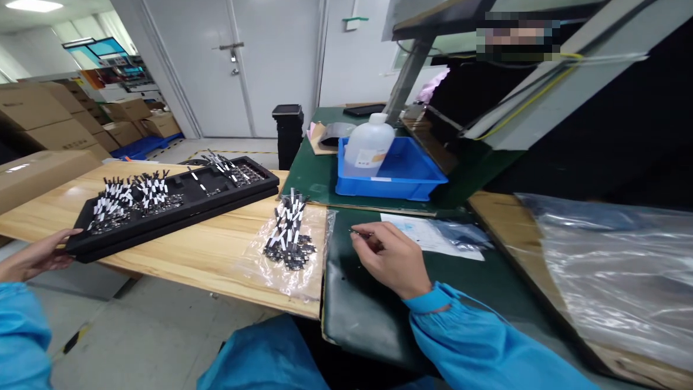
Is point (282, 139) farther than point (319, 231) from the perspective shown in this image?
Yes

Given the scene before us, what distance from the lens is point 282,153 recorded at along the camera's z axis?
1.132 metres

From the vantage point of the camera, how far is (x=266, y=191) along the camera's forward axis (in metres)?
0.474

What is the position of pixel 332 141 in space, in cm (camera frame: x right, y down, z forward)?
(-4.9, -26.6, 73.9)

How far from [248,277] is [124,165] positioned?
79.2 centimetres

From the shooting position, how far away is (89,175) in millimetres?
409

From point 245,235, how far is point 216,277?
119 millimetres

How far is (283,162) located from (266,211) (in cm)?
80.6

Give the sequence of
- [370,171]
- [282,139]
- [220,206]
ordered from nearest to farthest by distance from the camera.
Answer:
[220,206] < [370,171] < [282,139]

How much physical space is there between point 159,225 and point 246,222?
7.93 inches

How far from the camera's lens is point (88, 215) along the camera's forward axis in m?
0.254

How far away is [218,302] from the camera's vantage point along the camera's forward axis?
766 millimetres

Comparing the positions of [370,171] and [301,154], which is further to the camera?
[301,154]

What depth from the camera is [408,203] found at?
531mm

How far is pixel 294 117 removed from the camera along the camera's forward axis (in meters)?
1.007

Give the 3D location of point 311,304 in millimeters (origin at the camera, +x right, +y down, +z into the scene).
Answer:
(-55, 229, 314)

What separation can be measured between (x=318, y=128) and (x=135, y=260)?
0.841 m

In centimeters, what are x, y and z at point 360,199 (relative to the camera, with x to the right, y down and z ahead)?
(2.9, 1.3, 52.2)

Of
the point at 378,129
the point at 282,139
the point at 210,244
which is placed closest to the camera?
the point at 210,244

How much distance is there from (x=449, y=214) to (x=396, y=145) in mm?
319

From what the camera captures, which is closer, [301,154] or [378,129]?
[378,129]

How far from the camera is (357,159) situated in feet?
1.680

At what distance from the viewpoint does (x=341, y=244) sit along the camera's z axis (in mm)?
417
